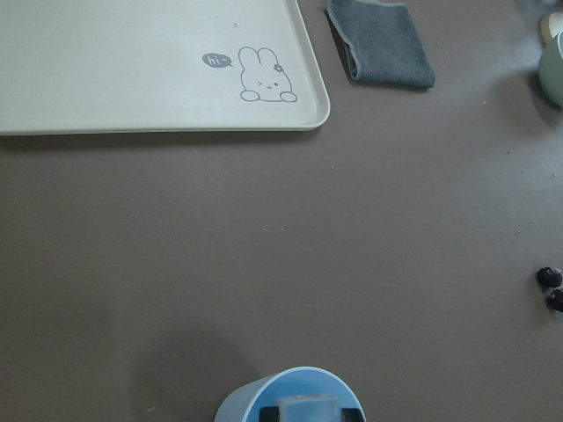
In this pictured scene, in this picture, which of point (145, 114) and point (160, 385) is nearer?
point (160, 385)

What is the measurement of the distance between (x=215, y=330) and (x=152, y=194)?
0.365 ft

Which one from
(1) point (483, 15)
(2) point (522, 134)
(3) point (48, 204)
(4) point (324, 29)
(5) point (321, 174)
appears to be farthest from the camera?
(1) point (483, 15)

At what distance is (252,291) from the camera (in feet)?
1.035

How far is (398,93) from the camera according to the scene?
0.473m

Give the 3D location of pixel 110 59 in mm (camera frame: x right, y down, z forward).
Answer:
(-140, -126, 334)

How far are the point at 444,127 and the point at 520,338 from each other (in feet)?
0.805

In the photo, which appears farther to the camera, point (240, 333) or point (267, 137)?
point (267, 137)

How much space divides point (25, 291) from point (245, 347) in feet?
0.488

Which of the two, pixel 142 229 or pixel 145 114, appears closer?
pixel 142 229

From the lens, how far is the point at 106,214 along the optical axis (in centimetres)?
29.1

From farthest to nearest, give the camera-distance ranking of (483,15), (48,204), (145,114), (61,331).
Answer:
(483,15) → (145,114) → (48,204) → (61,331)

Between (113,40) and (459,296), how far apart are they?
39.3 centimetres

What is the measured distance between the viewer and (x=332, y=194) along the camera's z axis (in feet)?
1.251

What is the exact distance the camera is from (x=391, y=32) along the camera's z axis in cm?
49.5

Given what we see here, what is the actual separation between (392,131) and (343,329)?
0.226 metres

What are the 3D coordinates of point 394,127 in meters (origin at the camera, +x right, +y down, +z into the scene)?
(0.124, -0.094, 0.449)

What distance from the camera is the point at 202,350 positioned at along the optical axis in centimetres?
28.5

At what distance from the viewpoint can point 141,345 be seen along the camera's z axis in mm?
270

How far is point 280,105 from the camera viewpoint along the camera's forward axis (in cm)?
39.1

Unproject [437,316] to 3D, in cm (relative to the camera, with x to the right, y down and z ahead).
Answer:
(14.5, 9.7, 38.1)

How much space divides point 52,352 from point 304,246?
19.7 cm

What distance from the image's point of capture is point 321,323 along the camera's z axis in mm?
330
